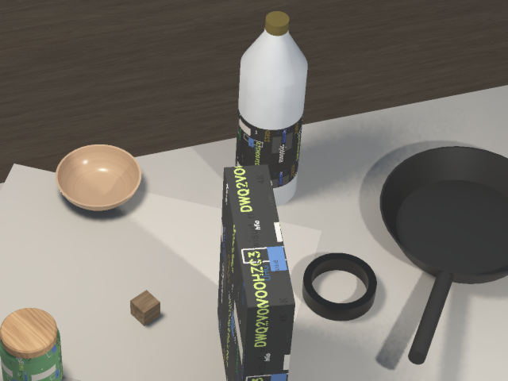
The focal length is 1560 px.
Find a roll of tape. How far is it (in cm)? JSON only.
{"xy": [335, 308], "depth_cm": 203.7}
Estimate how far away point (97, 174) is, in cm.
220.7
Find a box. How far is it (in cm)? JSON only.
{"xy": [253, 280], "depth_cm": 171.9}
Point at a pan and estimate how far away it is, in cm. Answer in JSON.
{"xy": [448, 223], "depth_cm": 217.4}
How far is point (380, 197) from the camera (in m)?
2.146
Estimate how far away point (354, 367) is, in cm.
200.4
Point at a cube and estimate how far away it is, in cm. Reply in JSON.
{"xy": [145, 307], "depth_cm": 202.0}
